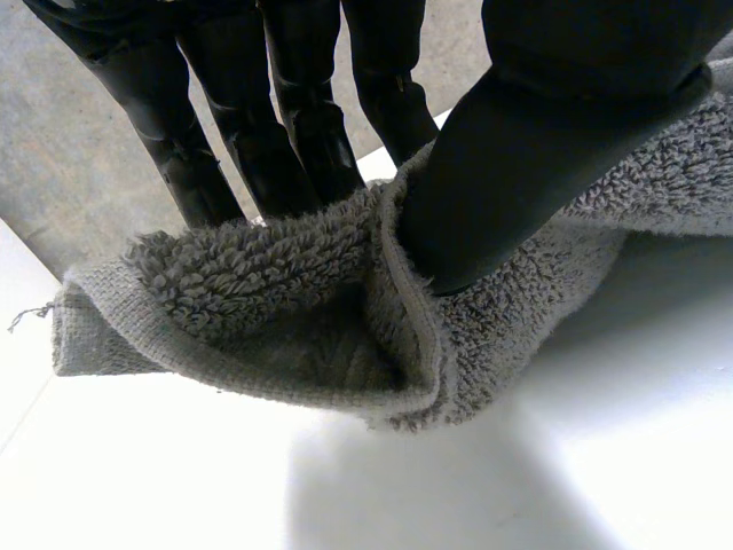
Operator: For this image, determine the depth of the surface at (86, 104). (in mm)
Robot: 605 mm.
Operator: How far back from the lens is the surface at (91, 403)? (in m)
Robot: 0.422 m.
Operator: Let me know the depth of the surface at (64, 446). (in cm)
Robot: 37.9 cm.
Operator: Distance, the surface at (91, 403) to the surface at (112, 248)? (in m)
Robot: 0.325 m.
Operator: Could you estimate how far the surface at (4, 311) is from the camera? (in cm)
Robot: 52.2 cm.
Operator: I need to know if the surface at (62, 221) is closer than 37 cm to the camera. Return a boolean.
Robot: False
